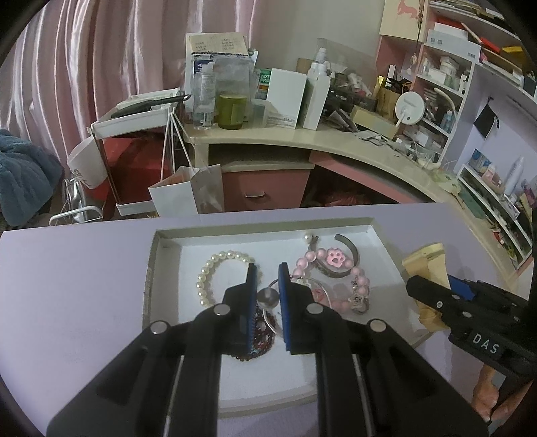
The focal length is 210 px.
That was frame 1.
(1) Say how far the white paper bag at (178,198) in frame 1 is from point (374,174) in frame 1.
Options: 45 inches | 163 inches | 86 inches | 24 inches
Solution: 24 inches
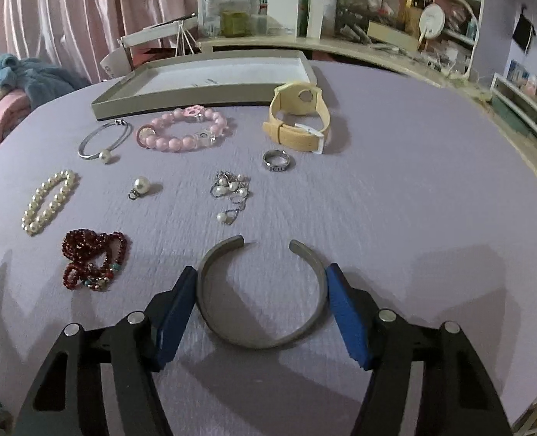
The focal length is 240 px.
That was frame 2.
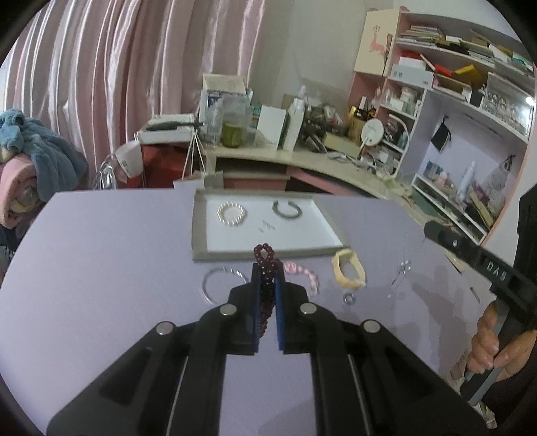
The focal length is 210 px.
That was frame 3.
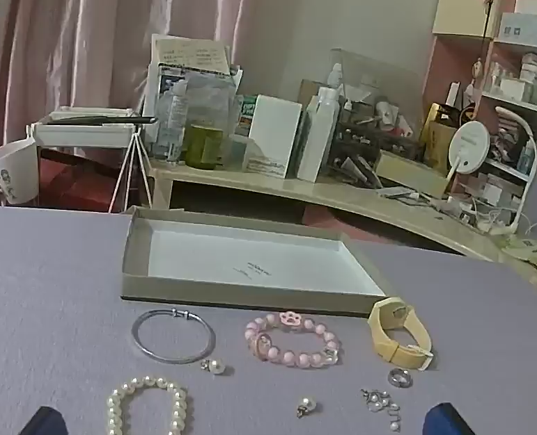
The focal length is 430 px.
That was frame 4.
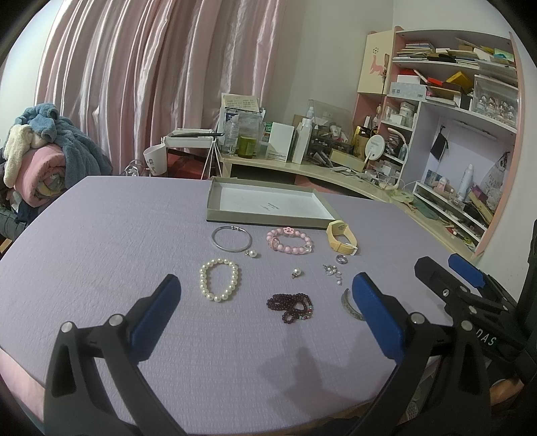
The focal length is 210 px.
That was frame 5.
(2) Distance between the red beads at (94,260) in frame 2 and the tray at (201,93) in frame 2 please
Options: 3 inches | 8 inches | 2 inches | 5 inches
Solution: 8 inches
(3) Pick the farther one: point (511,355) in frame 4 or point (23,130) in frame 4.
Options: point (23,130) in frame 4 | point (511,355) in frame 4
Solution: point (23,130) in frame 4
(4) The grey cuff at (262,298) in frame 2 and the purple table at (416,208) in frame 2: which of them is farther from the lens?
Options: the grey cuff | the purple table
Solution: the purple table
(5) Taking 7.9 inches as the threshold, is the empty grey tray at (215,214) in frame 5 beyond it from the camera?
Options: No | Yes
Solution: Yes
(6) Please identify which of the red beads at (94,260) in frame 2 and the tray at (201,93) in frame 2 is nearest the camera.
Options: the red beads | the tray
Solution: the red beads
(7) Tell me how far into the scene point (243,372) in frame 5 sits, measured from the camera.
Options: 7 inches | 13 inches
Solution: 7 inches
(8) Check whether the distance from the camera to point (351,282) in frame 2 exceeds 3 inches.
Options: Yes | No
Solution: Yes
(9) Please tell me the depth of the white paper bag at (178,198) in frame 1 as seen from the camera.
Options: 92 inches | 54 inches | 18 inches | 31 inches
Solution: 18 inches
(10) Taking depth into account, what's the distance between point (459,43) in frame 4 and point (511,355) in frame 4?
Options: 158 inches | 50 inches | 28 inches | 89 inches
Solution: 50 inches
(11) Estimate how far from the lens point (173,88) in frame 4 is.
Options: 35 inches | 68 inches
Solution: 35 inches
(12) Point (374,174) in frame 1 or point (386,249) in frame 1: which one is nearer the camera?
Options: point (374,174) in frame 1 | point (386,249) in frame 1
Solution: point (386,249) in frame 1
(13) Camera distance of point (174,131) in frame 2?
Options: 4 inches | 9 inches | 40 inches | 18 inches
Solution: 9 inches
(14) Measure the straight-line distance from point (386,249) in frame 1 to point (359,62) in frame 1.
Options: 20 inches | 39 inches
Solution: 39 inches
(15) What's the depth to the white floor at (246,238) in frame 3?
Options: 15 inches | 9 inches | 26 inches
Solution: 15 inches
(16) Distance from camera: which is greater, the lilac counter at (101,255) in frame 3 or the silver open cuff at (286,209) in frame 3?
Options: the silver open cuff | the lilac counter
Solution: the silver open cuff
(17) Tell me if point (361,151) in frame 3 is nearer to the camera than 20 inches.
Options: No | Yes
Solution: No
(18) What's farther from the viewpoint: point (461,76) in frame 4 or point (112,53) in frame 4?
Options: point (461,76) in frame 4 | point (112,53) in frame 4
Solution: point (461,76) in frame 4
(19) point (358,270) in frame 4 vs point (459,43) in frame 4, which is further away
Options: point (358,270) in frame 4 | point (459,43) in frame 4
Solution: point (459,43) in frame 4
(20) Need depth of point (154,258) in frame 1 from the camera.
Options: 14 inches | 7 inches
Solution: 7 inches
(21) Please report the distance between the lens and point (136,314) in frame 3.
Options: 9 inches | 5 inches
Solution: 9 inches
